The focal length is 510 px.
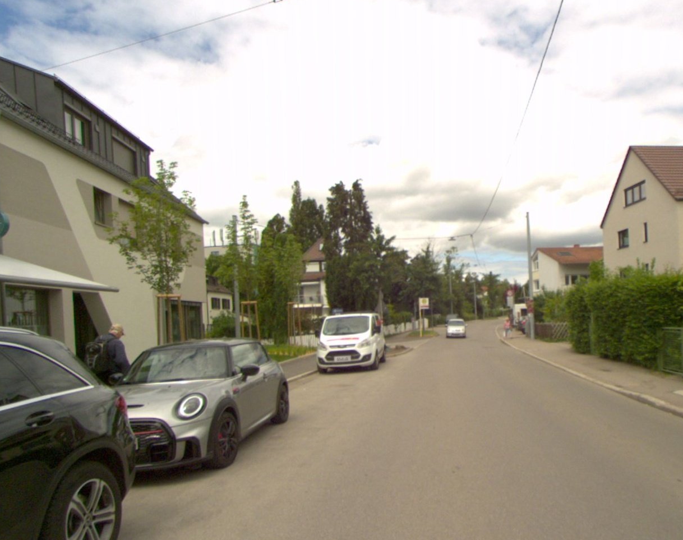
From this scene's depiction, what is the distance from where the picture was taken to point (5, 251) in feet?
47.4

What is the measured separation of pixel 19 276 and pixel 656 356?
49.3 ft

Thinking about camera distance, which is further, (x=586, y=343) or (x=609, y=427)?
(x=586, y=343)

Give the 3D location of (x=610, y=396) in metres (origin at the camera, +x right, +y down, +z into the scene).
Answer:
(5.89, 2.73, 10.08)

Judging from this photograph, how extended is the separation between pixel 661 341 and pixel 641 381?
1369 mm

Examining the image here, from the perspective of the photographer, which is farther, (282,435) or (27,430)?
(282,435)

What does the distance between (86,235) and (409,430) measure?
14115 mm

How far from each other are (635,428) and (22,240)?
601 inches

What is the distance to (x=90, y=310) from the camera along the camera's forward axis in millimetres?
18649

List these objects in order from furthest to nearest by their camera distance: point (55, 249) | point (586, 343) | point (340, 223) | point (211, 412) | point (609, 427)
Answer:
point (340, 223) > point (586, 343) > point (55, 249) > point (609, 427) > point (211, 412)

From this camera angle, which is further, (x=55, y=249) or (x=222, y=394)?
(x=55, y=249)

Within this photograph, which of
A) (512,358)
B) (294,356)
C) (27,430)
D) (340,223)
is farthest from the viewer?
(340,223)

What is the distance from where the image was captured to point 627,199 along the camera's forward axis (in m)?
34.5

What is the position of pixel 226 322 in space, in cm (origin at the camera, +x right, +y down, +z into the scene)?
(-905, 457, 4440)

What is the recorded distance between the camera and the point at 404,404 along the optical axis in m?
9.90

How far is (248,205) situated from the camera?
72.2ft

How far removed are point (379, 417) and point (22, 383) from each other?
6.08m

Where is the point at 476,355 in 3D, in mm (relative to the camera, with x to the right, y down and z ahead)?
(6247, 3848, 22143)

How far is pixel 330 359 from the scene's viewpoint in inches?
642

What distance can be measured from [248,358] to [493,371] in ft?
33.0

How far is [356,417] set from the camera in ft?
29.1

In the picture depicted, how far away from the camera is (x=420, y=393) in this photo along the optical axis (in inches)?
438

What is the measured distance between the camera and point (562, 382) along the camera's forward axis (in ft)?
41.6
